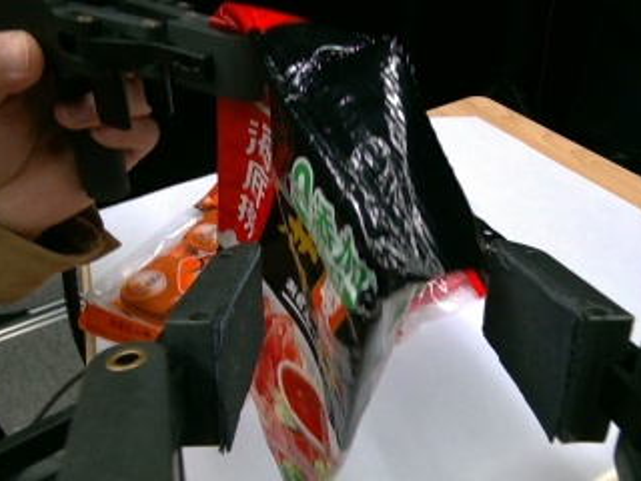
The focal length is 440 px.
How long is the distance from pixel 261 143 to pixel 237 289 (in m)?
0.103

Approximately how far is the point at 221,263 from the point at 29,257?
9.58 inches

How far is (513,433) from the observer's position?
272 millimetres

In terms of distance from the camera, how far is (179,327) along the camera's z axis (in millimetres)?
68

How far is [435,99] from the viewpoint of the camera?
4.909 ft

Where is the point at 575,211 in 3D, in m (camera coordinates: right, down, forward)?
(0.252, -0.029, 0.417)

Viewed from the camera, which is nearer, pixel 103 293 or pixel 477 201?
pixel 103 293

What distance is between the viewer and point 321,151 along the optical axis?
0.394ft

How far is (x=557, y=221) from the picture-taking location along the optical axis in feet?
1.344

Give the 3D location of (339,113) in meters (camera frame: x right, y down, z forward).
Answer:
(0.006, -0.037, 0.125)

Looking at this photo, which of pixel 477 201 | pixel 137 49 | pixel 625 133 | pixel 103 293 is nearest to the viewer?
pixel 137 49

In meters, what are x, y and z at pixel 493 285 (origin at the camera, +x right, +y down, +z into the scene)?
(0.037, 0.010, 0.091)

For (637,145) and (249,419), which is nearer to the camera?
(249,419)

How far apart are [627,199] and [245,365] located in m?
0.493

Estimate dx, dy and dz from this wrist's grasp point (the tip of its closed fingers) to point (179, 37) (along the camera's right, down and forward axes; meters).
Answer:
(-0.065, -0.081, 0.049)

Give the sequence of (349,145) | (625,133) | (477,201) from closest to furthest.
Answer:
(349,145), (477,201), (625,133)

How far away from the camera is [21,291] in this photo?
0.295 meters

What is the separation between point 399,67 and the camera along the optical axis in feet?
0.419

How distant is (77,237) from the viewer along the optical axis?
1.034ft

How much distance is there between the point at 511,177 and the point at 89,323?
438 mm

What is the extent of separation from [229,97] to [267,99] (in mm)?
15

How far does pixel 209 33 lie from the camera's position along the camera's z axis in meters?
0.155

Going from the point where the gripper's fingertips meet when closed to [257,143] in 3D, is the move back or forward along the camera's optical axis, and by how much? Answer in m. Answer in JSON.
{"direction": "forward", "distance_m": 0.060}

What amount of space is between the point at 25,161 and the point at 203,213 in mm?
227

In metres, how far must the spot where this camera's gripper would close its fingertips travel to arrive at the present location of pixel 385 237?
0.008

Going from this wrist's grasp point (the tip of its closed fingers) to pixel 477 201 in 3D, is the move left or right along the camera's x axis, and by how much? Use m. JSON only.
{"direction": "right", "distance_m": 0.150}

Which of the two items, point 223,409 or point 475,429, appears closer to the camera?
point 223,409
